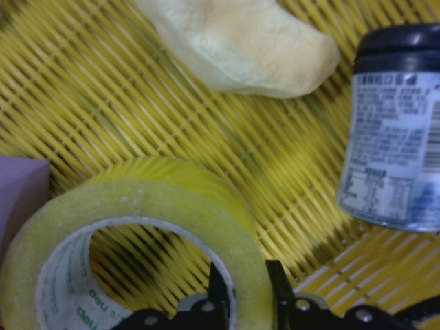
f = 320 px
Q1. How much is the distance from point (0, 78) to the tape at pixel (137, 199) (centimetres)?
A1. About 10.7 cm

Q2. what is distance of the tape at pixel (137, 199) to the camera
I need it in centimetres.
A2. About 11.8 cm

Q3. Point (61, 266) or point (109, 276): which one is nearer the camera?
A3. Point (61, 266)

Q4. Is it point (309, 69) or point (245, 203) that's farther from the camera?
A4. Point (245, 203)

